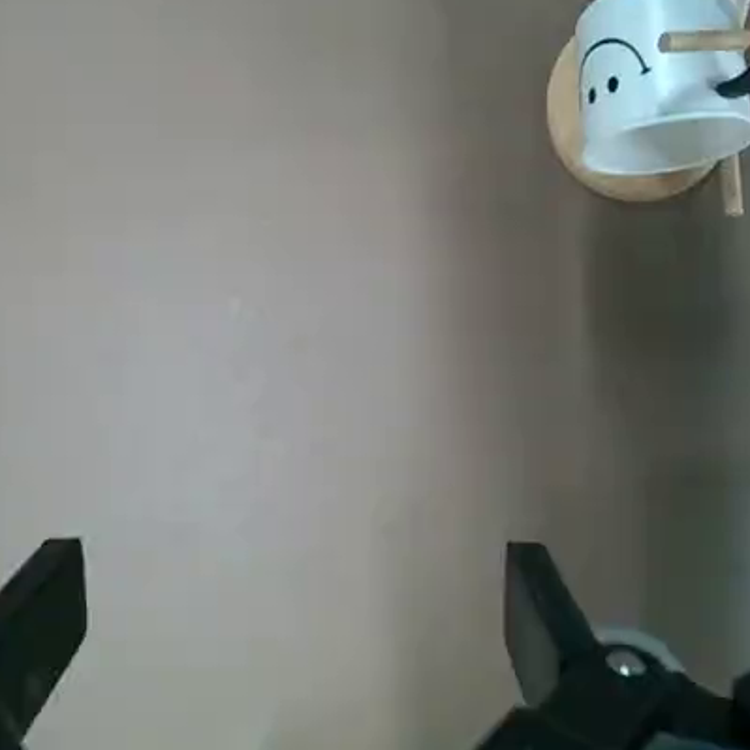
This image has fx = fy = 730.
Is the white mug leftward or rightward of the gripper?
Right, no doubt.
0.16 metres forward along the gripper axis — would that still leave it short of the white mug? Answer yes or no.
yes
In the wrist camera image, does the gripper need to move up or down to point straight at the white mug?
Shift up, then it points at the white mug.
